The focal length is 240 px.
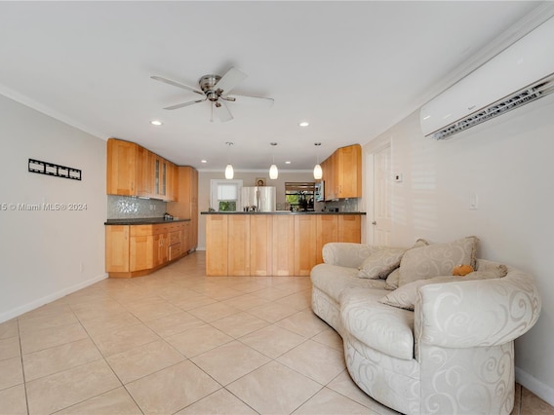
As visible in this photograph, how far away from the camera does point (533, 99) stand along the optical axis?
148 cm

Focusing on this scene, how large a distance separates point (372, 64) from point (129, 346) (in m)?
3.05

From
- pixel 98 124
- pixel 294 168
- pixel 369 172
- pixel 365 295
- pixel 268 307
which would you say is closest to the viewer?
pixel 365 295

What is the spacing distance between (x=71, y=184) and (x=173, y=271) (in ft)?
7.02

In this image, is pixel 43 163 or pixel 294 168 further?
pixel 294 168

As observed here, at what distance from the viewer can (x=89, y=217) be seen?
143 inches

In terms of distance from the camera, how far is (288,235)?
4.21 metres

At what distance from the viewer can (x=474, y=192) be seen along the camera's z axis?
2016mm

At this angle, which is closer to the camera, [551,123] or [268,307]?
[551,123]

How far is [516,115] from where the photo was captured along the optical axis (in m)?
1.65

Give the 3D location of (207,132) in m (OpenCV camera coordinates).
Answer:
(-1.08, -1.16, 3.76)

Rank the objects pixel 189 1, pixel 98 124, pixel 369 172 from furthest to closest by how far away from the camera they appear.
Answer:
pixel 369 172, pixel 98 124, pixel 189 1

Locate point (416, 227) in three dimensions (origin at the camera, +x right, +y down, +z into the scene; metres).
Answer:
(1.58, 0.23, 2.78)

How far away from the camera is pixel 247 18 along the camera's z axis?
1531 millimetres

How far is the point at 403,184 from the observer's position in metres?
3.05

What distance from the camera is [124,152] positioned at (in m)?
4.13

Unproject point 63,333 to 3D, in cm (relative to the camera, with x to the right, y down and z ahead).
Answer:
(-192, 114, 218)

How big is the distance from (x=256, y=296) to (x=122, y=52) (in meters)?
2.83

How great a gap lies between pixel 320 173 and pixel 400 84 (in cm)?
213

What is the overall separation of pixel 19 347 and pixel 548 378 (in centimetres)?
372

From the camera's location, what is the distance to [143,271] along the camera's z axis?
4252 millimetres

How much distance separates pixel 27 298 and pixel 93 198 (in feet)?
5.16

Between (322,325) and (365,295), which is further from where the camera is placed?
(322,325)
